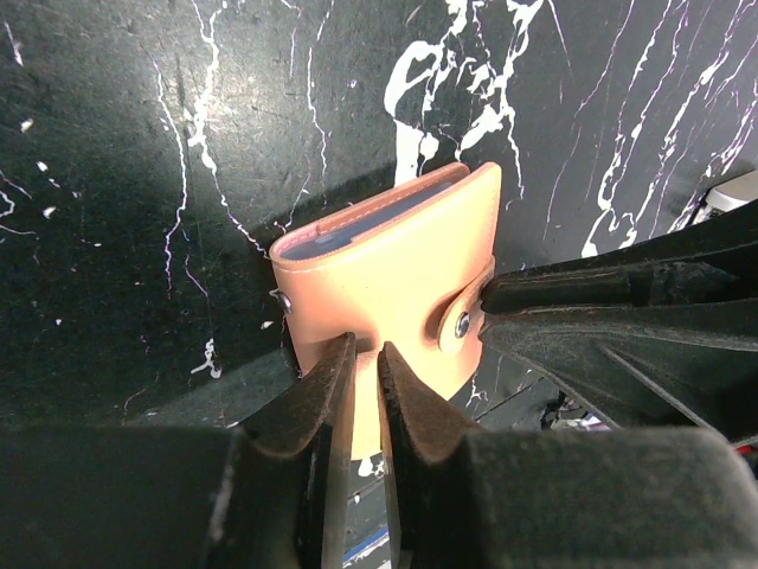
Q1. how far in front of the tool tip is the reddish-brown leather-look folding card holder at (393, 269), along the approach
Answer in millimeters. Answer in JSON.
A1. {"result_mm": 9}

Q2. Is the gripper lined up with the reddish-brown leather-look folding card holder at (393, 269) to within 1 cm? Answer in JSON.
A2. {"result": false}

